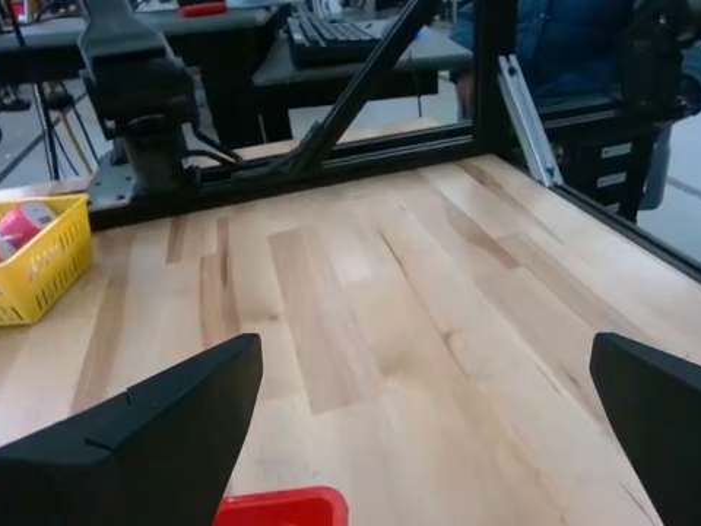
The yellow tray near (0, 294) sits 345 mm from the gripper's fingertips.
